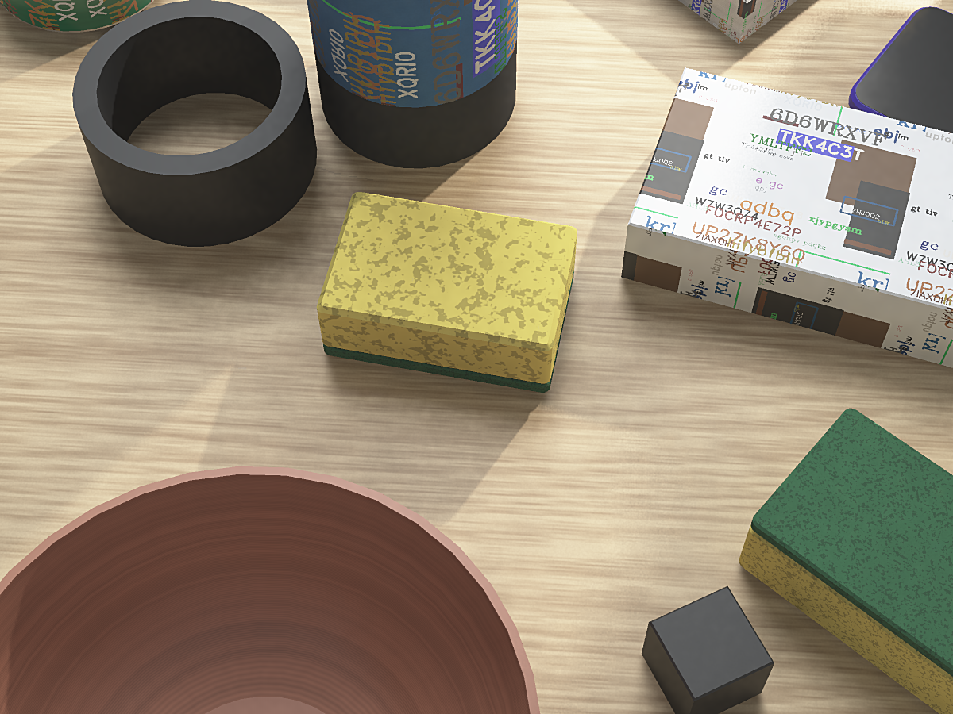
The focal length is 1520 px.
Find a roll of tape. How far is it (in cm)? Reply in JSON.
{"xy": [180, 68], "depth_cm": 67.0}
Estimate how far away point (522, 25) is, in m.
0.708
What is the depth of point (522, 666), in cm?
46.8
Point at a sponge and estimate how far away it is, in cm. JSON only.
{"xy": [448, 291], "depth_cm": 58.8}
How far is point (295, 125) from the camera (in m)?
0.621
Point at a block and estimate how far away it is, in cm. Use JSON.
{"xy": [707, 655], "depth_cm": 51.2}
